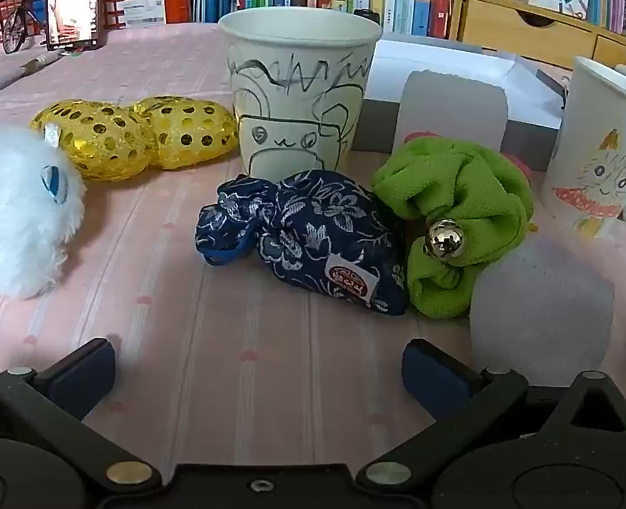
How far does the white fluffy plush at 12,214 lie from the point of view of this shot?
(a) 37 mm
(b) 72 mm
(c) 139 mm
c
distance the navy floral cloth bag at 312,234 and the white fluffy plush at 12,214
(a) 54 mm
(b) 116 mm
b
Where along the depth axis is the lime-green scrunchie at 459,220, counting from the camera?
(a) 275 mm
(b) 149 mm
b
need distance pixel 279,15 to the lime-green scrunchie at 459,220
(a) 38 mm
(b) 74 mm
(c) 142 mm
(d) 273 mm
c
